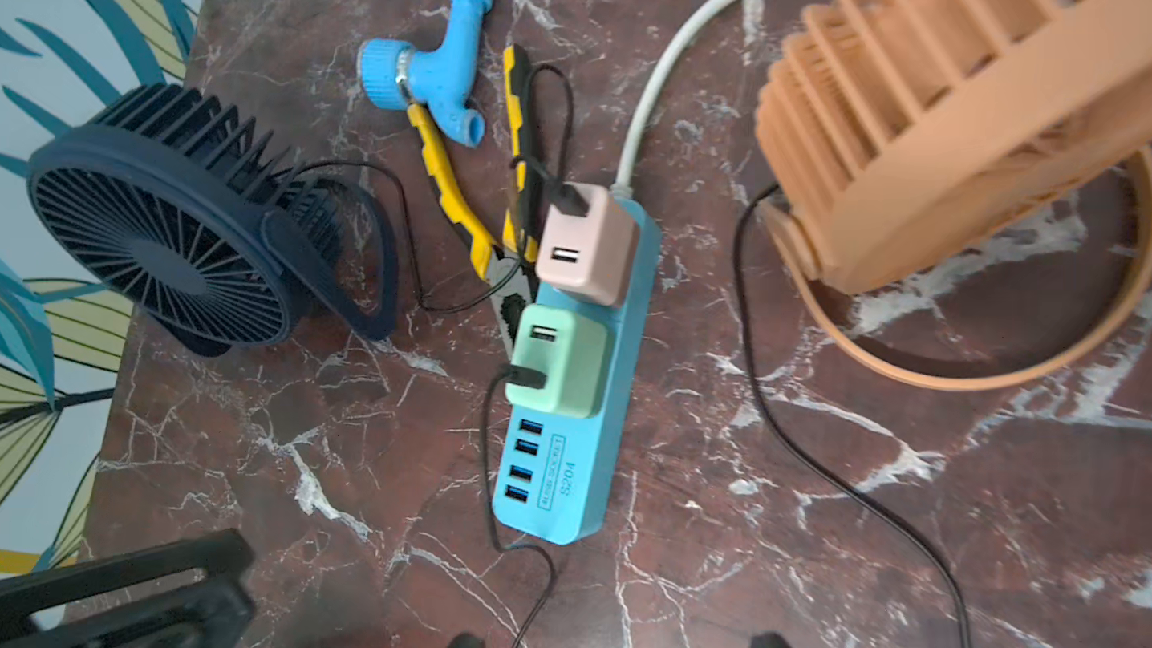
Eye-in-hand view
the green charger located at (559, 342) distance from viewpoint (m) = 0.217
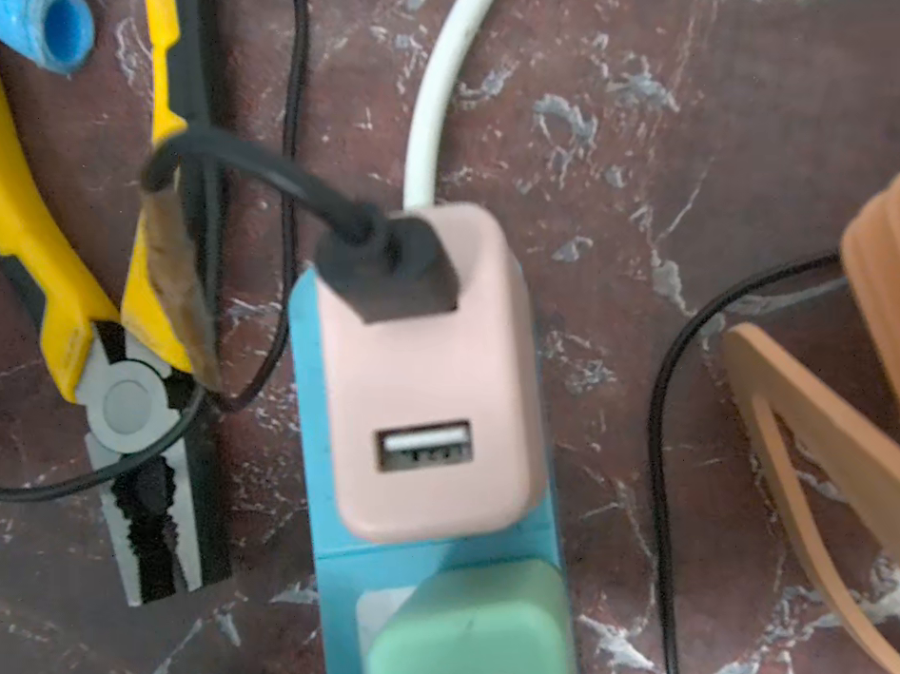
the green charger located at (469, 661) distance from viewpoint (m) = 0.084
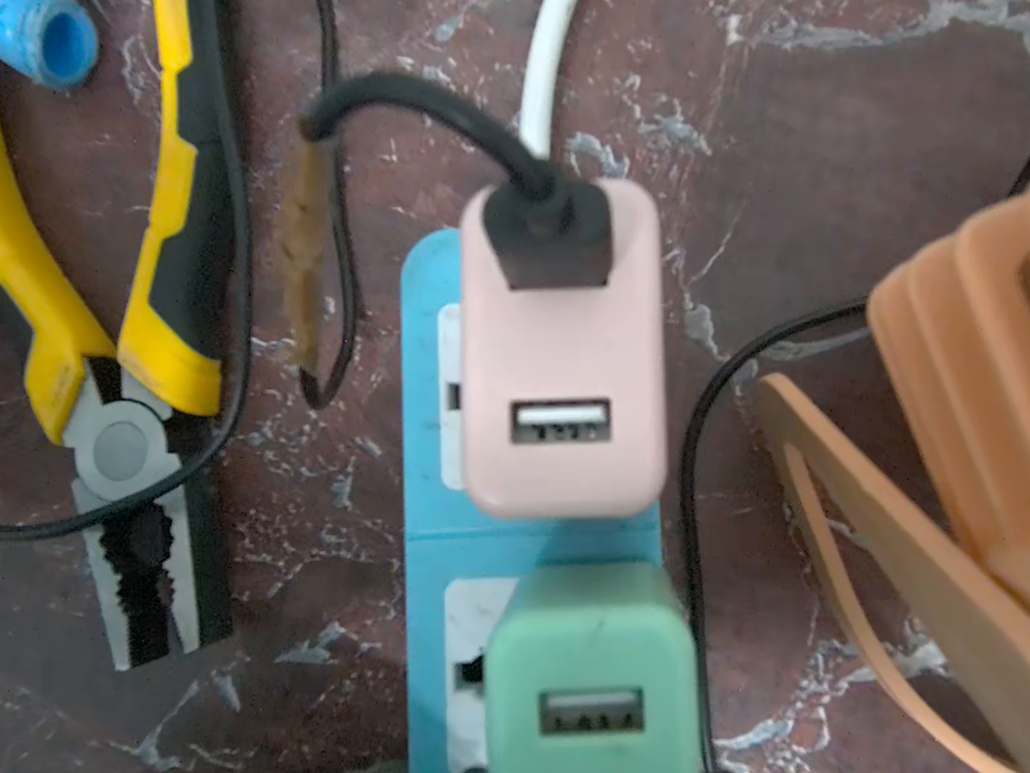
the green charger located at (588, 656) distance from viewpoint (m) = 0.081
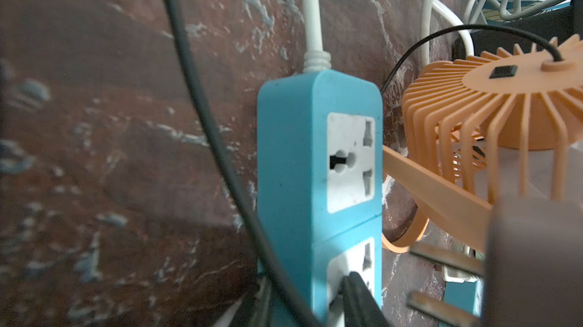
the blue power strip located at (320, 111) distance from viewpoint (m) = 0.084
